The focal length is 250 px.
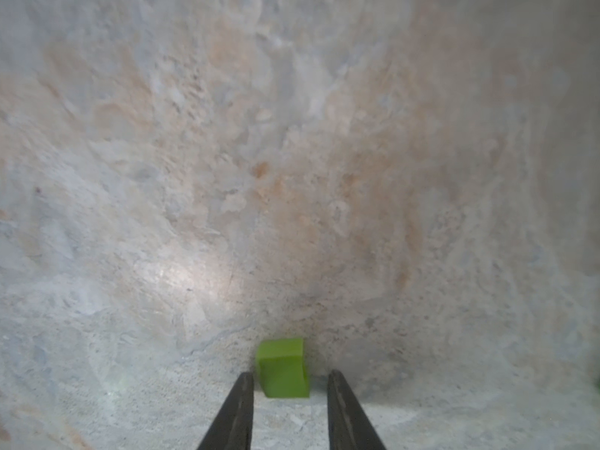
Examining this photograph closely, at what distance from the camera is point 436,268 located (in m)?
0.083

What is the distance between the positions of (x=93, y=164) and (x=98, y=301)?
0.048 metres

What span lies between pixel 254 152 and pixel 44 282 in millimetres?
93

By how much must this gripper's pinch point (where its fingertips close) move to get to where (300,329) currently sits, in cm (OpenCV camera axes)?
(0.3, -2.0, -0.2)

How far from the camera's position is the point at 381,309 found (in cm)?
8.7

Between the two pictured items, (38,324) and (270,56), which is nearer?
(270,56)

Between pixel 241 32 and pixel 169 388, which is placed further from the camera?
pixel 169 388

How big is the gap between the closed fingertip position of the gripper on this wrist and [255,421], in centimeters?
2.8

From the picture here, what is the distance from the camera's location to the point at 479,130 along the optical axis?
0.073 metres

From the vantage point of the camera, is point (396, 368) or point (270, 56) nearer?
point (270, 56)

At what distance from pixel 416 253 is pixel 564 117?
0.049 metres

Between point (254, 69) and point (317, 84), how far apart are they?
0.018m

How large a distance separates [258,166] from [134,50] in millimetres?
45

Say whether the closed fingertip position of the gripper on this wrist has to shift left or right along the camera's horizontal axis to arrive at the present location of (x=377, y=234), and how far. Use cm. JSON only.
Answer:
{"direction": "right", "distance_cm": 2.7}

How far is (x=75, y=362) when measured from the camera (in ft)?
0.325

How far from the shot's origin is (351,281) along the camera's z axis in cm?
8.5

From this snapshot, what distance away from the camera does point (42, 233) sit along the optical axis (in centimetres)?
8.5

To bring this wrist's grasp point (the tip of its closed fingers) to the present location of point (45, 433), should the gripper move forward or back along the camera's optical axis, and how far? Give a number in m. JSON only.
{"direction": "forward", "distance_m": 0.018}

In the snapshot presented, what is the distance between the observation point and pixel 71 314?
0.306 ft

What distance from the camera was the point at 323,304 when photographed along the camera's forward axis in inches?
3.45

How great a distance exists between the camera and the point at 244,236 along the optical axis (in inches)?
3.26

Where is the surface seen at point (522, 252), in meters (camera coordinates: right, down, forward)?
(0.069, 0.008, 0.081)

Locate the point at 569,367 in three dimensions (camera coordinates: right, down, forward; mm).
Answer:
(93, 46, 89)

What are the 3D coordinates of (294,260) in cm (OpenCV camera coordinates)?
(-0.2, 1.1, 8.4)

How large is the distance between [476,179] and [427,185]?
14mm
